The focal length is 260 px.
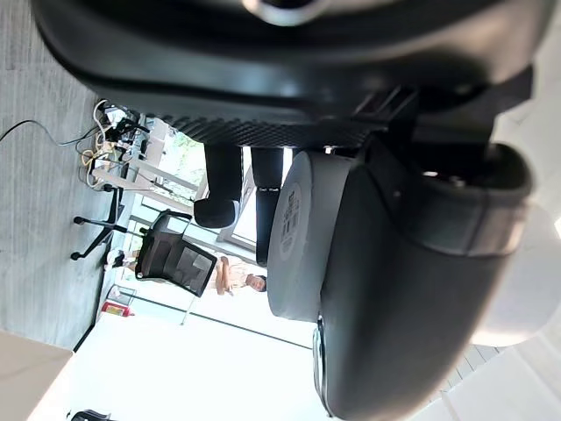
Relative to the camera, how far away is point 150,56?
0.04m

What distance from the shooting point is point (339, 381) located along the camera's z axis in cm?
6.3

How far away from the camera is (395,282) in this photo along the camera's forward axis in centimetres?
4.7

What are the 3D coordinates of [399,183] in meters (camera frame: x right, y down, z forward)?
(0.018, -0.007, 0.044)

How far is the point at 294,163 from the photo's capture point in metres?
0.10

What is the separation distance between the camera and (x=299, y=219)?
3.22 inches

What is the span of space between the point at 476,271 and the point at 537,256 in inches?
2.28

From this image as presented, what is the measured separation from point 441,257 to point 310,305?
45mm

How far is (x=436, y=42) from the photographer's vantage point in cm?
3.8

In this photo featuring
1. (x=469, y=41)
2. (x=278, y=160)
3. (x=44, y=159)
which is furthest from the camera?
(x=44, y=159)

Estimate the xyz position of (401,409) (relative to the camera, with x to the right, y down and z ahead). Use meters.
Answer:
(0.025, 0.043, 0.061)

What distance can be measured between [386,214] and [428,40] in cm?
2.6

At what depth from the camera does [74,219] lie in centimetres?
168.9

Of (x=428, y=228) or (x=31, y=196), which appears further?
(x=31, y=196)

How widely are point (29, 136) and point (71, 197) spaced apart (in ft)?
1.90

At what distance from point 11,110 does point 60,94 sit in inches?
10.37

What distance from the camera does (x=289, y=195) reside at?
10.0cm

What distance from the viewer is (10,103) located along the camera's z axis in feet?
3.02

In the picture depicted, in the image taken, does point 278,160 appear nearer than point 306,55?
No

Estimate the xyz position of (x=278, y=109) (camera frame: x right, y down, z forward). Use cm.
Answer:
(-0.3, -2.2, 5.0)

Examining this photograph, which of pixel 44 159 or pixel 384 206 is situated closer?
pixel 384 206

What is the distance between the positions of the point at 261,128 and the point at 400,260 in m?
0.05

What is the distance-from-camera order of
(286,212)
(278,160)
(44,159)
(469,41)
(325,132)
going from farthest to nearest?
1. (44,159)
2. (278,160)
3. (286,212)
4. (325,132)
5. (469,41)
